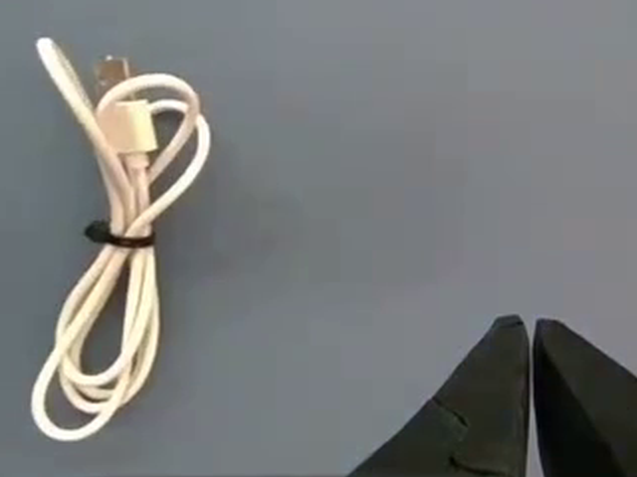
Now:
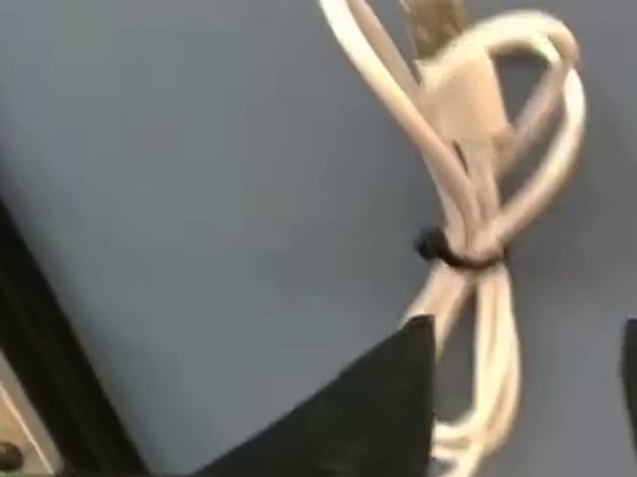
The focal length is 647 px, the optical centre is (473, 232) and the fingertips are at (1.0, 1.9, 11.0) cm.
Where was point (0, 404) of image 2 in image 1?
out of view
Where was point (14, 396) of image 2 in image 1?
out of view
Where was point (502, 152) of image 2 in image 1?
[152, 165]
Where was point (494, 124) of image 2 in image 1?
[148, 144]
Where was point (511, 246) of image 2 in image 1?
[157, 231]
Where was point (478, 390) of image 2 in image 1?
[124, 345]
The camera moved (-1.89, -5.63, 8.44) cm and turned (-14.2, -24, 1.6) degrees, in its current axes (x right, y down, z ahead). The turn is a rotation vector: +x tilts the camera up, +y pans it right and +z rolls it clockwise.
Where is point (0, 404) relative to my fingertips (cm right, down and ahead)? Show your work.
In image 1: out of view, so can't triangulate
Estimated depth ~ 15.8 cm
Right of the camera ~ -11.7 cm
Down from the camera ~ 4.3 cm
Offset = (right, down, depth) - fingertips = (-11.7, 4.3, 15.8) - (1.0, 1.9, 11.0) = (-12.7, 2.4, 4.8) cm
Between the fingers? no
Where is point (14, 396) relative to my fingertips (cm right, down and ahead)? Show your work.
In image 1: out of view, so can't triangulate
Estimated depth ~ 15.9 cm
Right of the camera = (x - centre x) * depth / focal length = (14 - 473) * 15.9 / 647 = -11.3 cm
Down from the camera = (y - centre y) * depth / focal length = (396 - 232) * 15.9 / 647 = 4.0 cm
Offset = (right, down, depth) - fingertips = (-11.3, 4.0, 15.9) - (1.0, 1.9, 11.0) = (-12.3, 2.1, 4.9) cm
Between the fingers? no
